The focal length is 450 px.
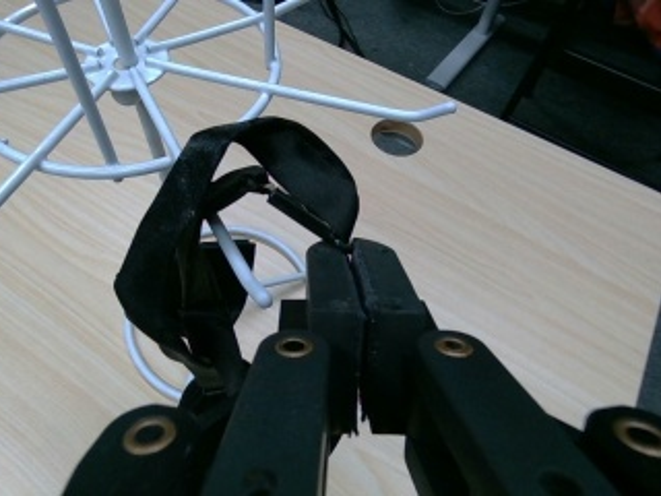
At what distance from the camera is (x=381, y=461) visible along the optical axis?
0.911 feet

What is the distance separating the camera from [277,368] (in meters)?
0.066

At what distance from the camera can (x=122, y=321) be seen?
305mm

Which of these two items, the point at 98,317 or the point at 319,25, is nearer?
the point at 98,317

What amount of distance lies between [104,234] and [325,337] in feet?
1.032

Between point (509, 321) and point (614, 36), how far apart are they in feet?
2.974

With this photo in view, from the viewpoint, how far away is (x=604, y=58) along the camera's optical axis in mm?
932

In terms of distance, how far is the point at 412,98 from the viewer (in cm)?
45.9

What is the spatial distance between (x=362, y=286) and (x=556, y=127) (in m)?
1.548

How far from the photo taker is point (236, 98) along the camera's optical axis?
1.426 feet

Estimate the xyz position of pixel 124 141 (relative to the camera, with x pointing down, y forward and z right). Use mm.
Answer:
(-95, 391, -184)

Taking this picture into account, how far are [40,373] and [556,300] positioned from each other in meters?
0.369

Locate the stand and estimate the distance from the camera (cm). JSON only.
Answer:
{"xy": [77, 94], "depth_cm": 10.0}

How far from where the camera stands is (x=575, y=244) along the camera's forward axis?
1.245 ft

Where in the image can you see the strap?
(180, 238)

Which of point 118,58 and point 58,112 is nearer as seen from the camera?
point 118,58

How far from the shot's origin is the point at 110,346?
0.970 feet

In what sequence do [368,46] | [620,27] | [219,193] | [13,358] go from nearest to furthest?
[219,193], [13,358], [620,27], [368,46]

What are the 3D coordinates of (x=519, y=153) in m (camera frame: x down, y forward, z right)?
(-0.088, 0.430, 0.177)
